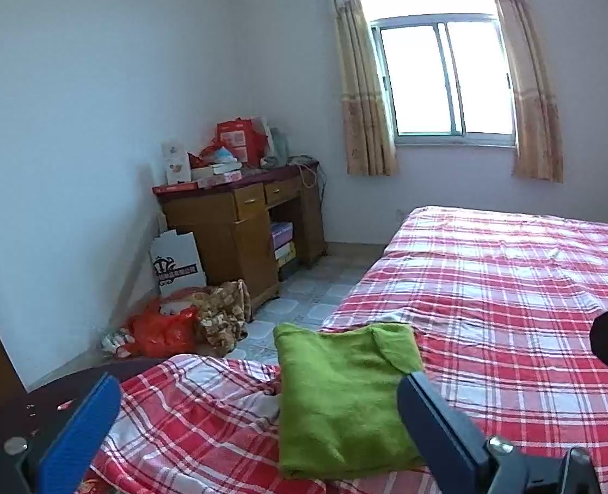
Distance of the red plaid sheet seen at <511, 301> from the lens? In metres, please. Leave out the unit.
0.61
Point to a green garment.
<345, 399>
